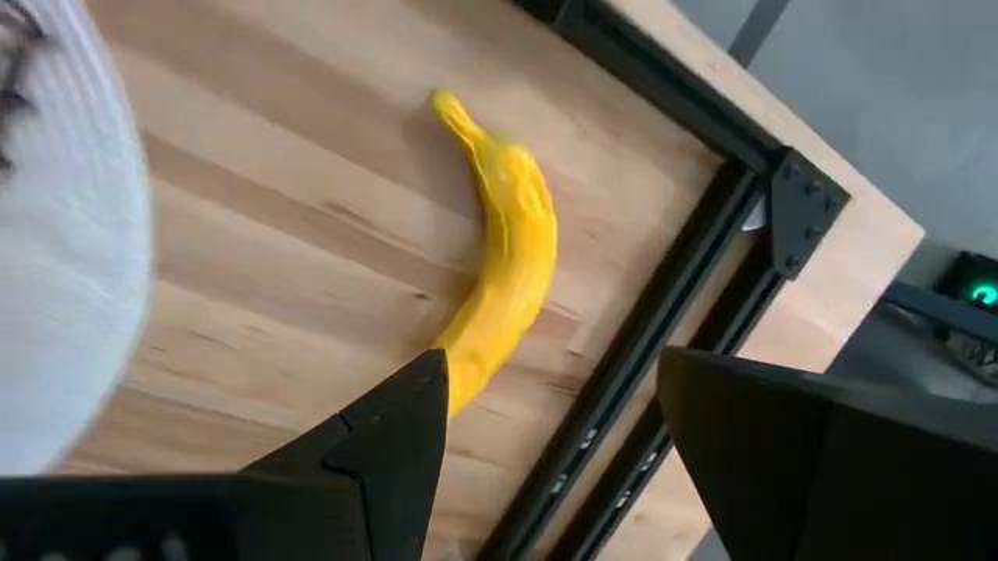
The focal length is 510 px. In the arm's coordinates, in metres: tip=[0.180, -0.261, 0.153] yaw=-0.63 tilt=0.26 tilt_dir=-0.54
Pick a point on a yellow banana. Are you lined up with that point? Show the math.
Yellow banana: pixel (501, 309)
Where the gripper would land: (443, 216)
Gap right in the picture ≈ 0.022 m
Gap up in the picture ≈ -0.041 m
Picture right, in the arm's axes = (cos(yaw), sin(yaw)) = (cos(-0.63), sin(-0.63)) = (0.808, -0.589)
Picture up, in the arm's axes = (-sin(yaw), cos(yaw)) = (0.589, 0.808)
Move = gap right × picture right + gap up × picture up = 0.022 × (0.808, -0.589) + (-0.041) × (0.589, 0.808) = (-0.006, -0.046) m
Target = tip + move = (0.180, -0.261) + (-0.006, -0.046) = (0.174, -0.307) m
Length of the move = √((-0.006)² + (-0.046)²) = 0.046 m
Lined up (within 0.02 m)? 0.046 ≥ 0.02, so no
